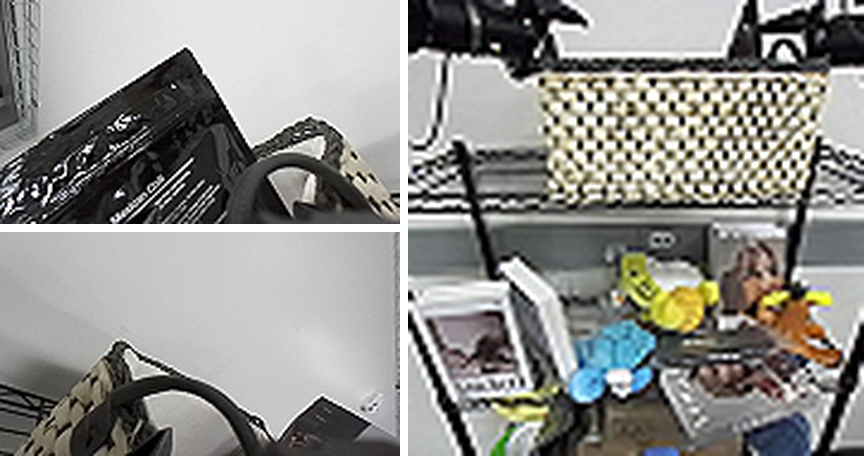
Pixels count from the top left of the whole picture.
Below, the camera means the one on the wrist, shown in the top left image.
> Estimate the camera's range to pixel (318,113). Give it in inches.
approx. 11.0 in
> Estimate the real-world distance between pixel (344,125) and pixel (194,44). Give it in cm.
approx. 24.3 cm
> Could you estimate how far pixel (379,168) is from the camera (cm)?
approx. 26.9 cm
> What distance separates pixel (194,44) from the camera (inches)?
approx. 13.3 in
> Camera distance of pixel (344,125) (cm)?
approx. 26.8 cm
